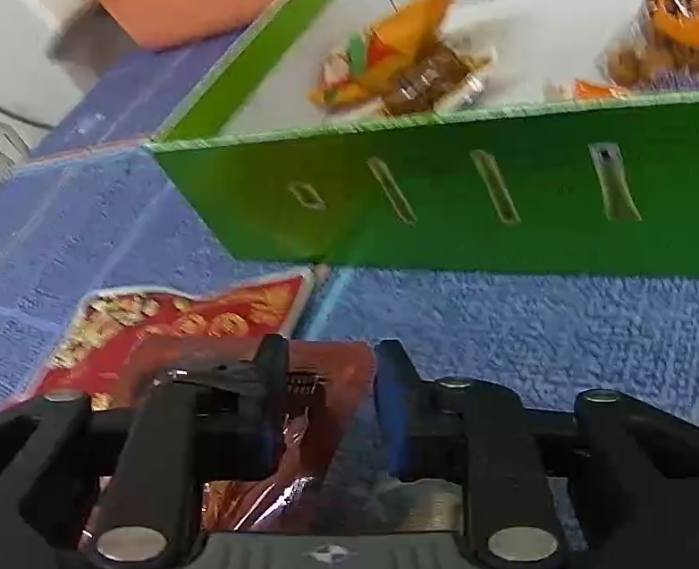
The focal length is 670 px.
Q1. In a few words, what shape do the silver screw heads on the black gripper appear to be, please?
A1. Round or oval

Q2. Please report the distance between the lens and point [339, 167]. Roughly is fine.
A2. 21 cm

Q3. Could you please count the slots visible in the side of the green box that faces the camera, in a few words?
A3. Four slots

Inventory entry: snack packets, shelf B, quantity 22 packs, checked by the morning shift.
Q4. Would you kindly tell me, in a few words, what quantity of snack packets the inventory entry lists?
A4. 22 packs

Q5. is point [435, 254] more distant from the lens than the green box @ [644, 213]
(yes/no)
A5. yes

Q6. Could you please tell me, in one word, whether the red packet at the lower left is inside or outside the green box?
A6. Outside

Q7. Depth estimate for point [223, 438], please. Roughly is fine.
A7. 9 cm

